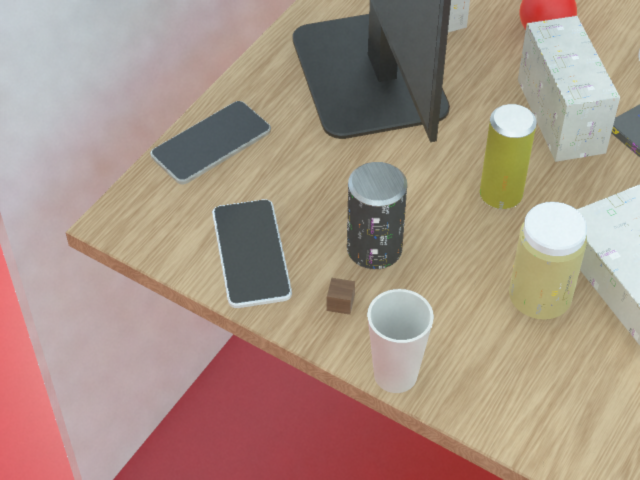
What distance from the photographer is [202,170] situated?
1561mm

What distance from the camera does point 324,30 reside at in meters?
1.72

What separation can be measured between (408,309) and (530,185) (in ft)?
1.03

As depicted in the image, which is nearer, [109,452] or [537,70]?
[537,70]

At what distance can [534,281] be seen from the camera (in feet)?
4.50

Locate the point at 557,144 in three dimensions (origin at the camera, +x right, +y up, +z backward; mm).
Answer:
(295, 119, -1559)

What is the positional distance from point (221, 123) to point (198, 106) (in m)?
0.05

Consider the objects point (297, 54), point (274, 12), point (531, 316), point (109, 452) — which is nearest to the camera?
point (531, 316)

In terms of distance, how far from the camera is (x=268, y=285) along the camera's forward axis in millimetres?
1446

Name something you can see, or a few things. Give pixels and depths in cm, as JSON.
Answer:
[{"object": "can", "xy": [507, 156], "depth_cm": 145.2}, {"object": "monitor", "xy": [369, 71], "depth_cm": 167.0}]

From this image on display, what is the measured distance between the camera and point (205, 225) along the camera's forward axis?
1.51 meters

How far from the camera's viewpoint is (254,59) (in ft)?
5.58

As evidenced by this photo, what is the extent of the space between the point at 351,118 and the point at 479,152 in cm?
17.0

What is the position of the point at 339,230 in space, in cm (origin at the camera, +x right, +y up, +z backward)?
(2.3, 1.1, -150.9)

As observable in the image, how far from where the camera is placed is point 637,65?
1691mm

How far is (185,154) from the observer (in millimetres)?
1577

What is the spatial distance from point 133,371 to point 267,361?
341 mm

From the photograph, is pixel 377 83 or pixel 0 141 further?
pixel 377 83
